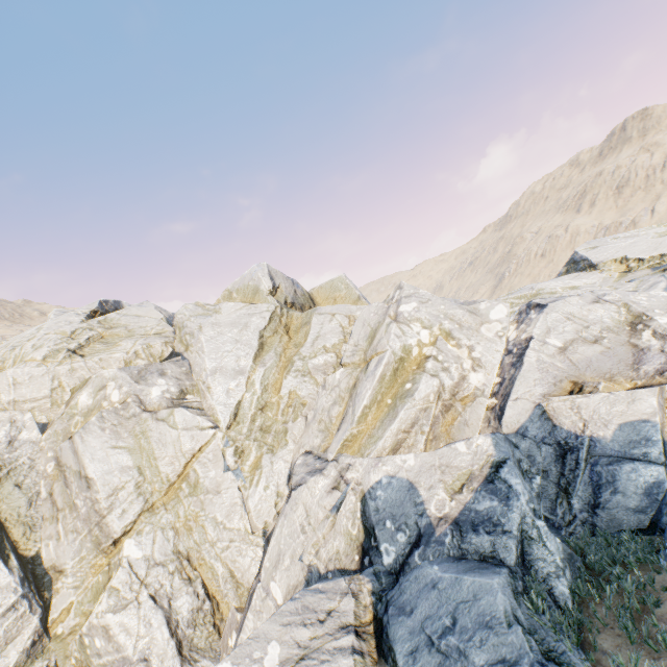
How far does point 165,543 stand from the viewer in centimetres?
1317

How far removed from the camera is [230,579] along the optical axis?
12375 millimetres

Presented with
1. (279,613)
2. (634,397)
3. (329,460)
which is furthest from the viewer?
(329,460)

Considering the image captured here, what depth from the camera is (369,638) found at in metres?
6.52

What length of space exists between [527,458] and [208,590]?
40.0 feet

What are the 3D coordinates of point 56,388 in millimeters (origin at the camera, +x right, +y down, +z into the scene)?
(-14870, 2940, 17922)

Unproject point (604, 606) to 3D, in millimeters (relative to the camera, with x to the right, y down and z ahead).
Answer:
(4582, 4600, 5629)

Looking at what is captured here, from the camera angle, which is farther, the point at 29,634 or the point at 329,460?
the point at 29,634

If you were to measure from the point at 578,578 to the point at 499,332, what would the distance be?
7.04 meters

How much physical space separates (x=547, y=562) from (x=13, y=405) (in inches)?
928

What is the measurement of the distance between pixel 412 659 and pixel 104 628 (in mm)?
12679

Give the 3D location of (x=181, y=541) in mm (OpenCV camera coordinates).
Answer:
(-6018, 8251, 13234)

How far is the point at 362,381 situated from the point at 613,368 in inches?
300

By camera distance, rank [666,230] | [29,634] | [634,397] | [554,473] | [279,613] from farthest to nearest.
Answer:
[666,230] > [29,634] > [554,473] > [634,397] > [279,613]

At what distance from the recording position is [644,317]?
9.80 m

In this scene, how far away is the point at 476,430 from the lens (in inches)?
397

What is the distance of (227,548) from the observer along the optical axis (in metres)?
12.8

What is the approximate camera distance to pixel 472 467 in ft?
26.8

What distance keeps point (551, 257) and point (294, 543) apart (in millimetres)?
79090

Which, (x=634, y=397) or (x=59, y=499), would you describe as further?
(x=59, y=499)

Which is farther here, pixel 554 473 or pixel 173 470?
pixel 173 470

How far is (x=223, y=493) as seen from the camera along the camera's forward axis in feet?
44.4

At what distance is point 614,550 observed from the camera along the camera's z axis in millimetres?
6344
